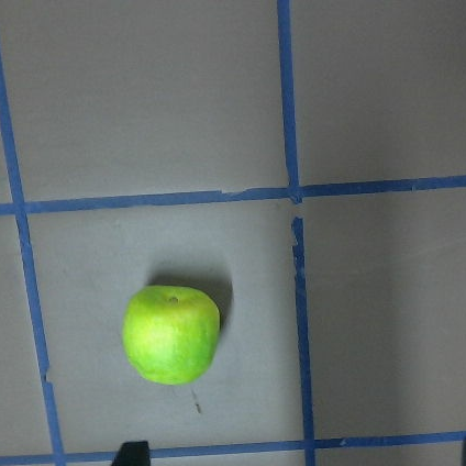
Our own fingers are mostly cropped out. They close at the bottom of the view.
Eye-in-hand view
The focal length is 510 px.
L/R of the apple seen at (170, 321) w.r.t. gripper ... left
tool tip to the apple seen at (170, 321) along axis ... 0.23 metres
